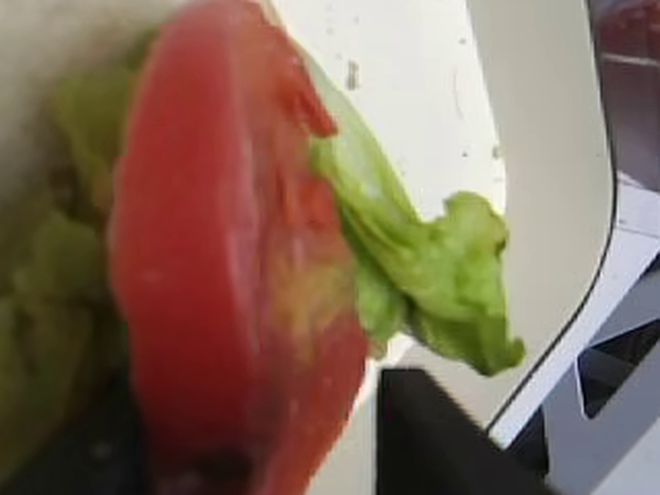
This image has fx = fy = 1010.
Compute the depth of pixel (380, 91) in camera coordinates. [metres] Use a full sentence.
From the viewpoint of this photo, pixel (380, 91) is 0.208 m away.

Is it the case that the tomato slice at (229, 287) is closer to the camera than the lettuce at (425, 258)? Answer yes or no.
yes

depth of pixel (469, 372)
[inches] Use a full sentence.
The camera sees pixel (469, 372) at a depth of 9.4 in.

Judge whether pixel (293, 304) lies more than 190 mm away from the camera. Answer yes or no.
no

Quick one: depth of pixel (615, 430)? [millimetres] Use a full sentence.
In camera coordinates, pixel (615, 430) has a depth of 444 mm.

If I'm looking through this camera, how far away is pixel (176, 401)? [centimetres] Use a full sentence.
Along the camera's viewing axis, pixel (176, 401) is 10.3 cm out.

